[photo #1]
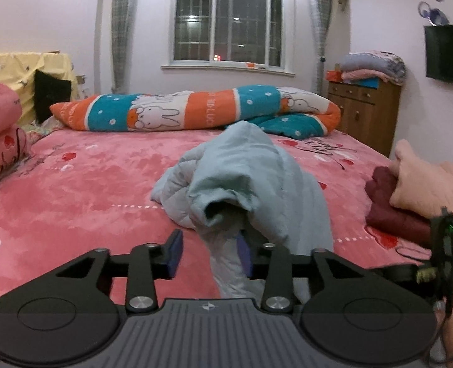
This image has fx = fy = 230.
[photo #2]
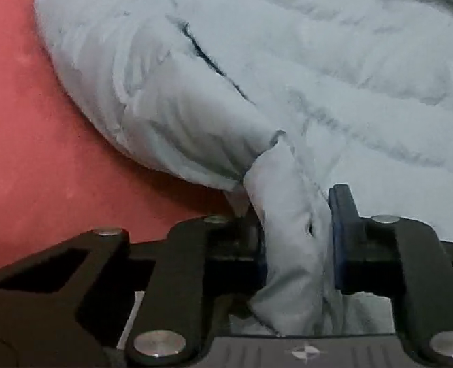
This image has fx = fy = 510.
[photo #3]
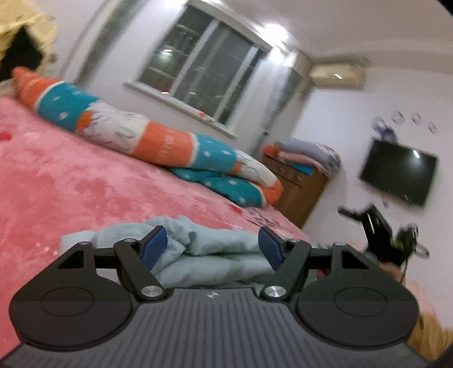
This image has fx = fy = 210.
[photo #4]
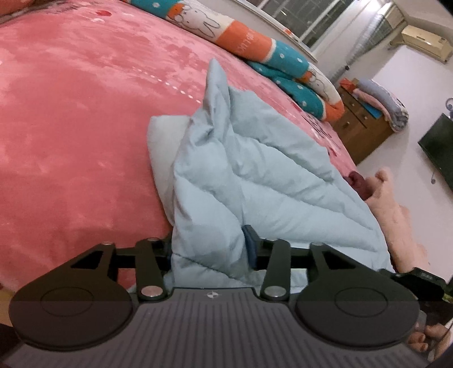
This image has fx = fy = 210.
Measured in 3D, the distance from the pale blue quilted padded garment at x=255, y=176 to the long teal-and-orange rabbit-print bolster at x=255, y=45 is 0.90 m.
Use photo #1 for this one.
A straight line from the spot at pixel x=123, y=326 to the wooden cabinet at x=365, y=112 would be 1.98 m long.
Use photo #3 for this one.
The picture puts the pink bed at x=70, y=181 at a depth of 0.41 m.
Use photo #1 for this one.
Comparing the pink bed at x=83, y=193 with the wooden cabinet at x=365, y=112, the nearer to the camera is the pink bed.
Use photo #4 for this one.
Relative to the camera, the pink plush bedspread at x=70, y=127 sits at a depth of 0.20 m.
